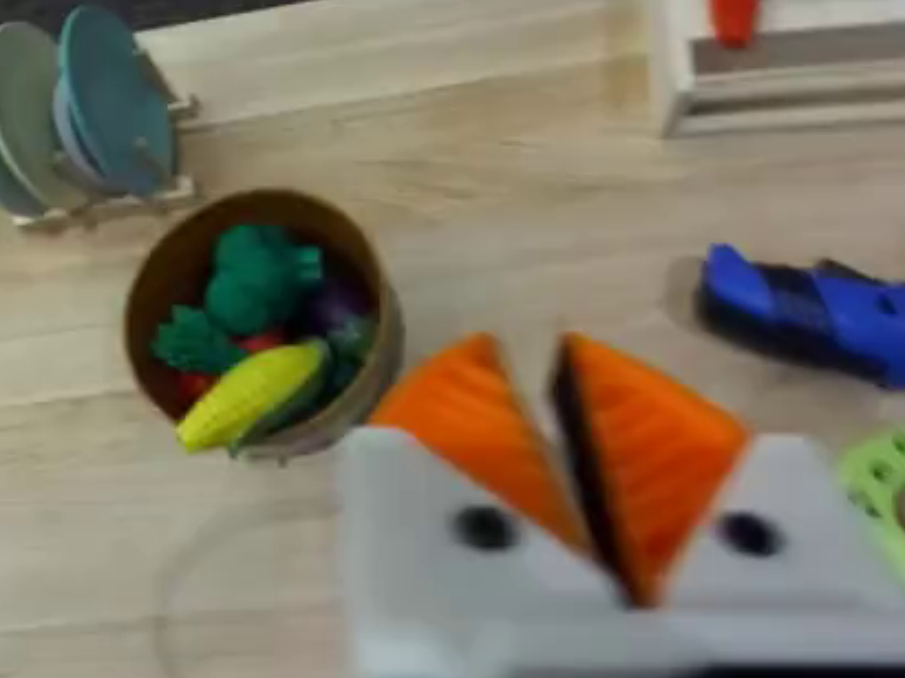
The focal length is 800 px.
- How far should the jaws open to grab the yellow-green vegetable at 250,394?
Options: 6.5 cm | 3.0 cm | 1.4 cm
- 3.0 cm
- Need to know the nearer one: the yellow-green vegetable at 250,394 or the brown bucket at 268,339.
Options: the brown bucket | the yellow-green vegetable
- the yellow-green vegetable
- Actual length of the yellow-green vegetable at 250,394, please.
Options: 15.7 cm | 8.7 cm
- 8.7 cm
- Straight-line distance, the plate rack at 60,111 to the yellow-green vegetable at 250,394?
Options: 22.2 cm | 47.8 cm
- 22.2 cm
